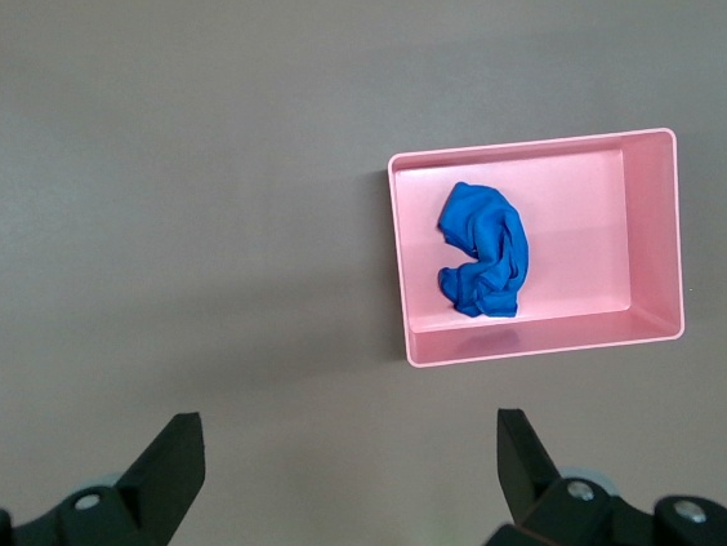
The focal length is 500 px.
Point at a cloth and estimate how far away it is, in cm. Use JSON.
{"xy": [484, 251], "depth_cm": 60.8}
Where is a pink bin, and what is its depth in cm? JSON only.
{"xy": [535, 346], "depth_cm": 58.6}
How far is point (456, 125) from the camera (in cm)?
63.5
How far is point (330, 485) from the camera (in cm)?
68.3
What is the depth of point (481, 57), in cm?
62.6
